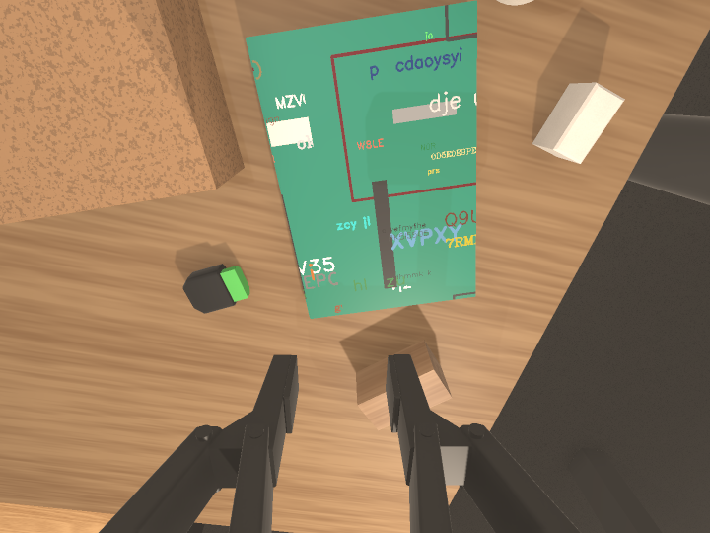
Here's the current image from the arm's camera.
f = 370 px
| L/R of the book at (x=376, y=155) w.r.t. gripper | Right |
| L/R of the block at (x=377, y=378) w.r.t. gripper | Right |
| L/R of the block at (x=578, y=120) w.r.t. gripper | Right |
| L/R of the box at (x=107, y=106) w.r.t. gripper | Left |
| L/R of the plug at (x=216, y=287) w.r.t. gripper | Left |
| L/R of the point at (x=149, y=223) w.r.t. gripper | Left |
